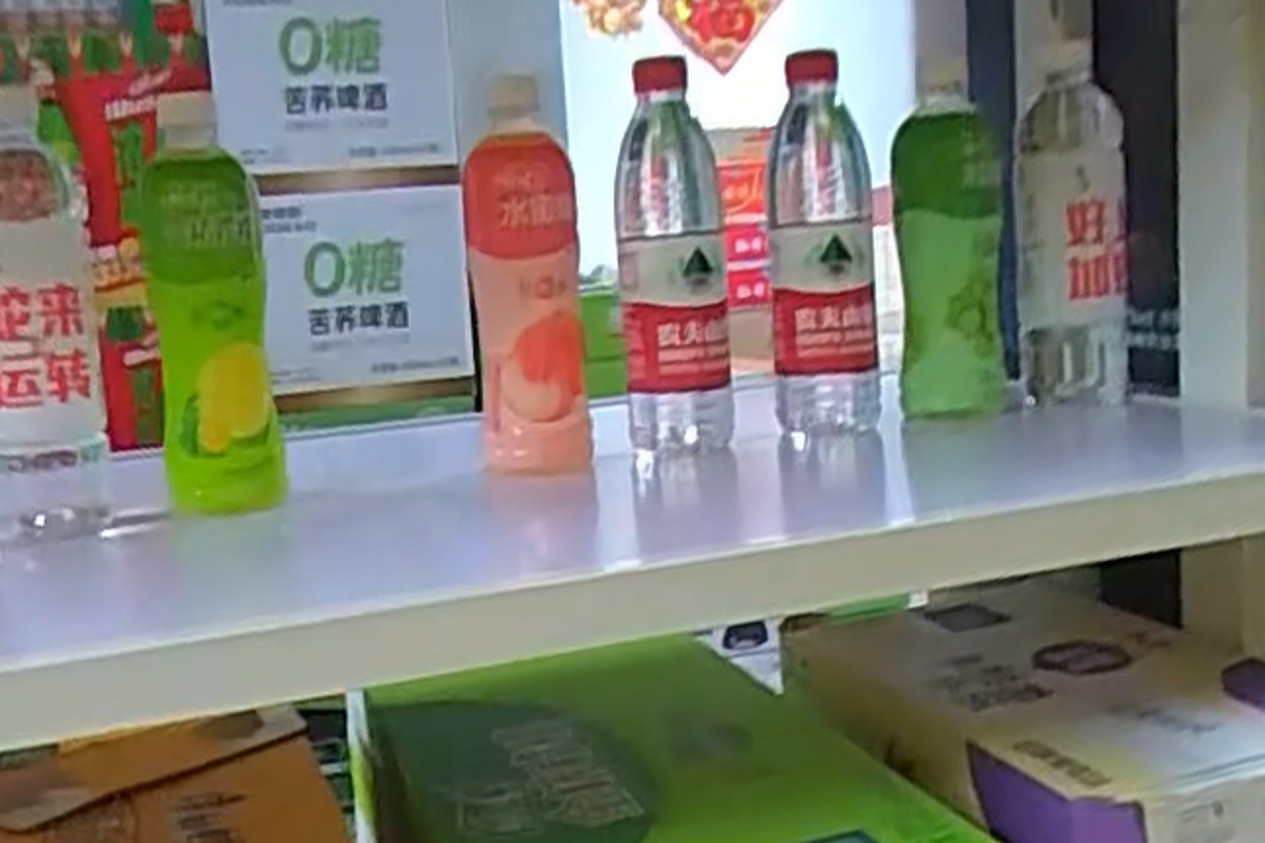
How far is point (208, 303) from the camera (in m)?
0.65
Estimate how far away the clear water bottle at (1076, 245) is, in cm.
84.1
